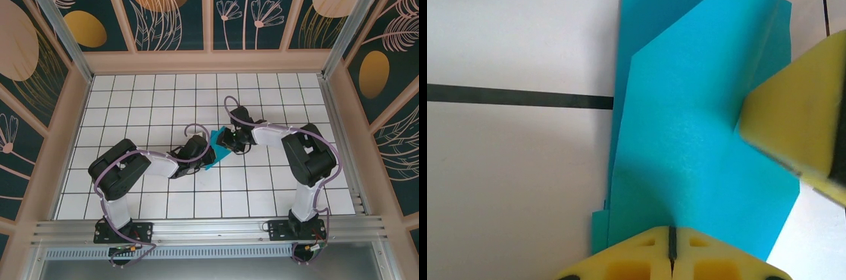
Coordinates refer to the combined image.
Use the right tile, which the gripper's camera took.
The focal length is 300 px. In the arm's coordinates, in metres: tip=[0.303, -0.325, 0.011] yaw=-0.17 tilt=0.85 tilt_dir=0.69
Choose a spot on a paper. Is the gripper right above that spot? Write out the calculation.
Paper: at (693, 140)
Going straight down, the gripper lands at: (663, 239)
Gap right in the picture ≈ 0.005 m
Gap up in the picture ≈ 0.032 m
Picture right, in the arm's axes = (cos(yaw), sin(yaw)) = (cos(-0.17), sin(-0.17)) = (0.986, -0.169)
Picture up, in the arm's axes = (-sin(yaw), cos(yaw)) = (0.169, 0.986)
Move = gap right × picture right + gap up × picture up = 0.005 × (0.986, -0.169) + 0.032 × (0.169, 0.986) = (0.010, 0.031) m
Target = tip + move = (0.303, -0.325) + (0.010, 0.031) = (0.313, -0.294) m
Length of the move = √(0.010² + 0.031²) = 0.033 m
Lined up (within 0.02 m)? 0.033 ≥ 0.02, so no
